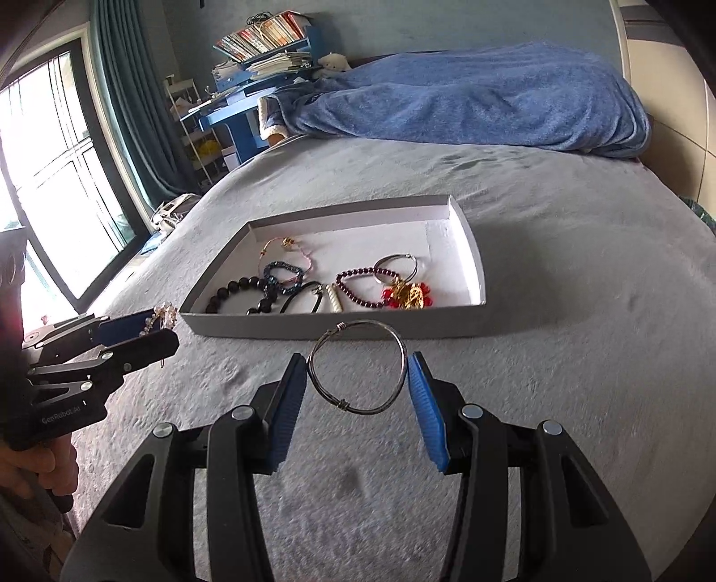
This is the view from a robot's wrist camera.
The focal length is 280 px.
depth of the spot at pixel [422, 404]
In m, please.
It's about 0.09 metres away.
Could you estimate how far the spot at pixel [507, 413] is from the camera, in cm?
The camera is 15 centimetres from the spot at pixel [507, 413].
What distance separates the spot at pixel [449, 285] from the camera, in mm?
248 millimetres or so.
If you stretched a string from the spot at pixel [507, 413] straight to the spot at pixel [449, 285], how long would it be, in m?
I'd say 0.13 metres.
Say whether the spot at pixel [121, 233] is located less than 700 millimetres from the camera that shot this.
No.
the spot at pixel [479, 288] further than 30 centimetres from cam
No.
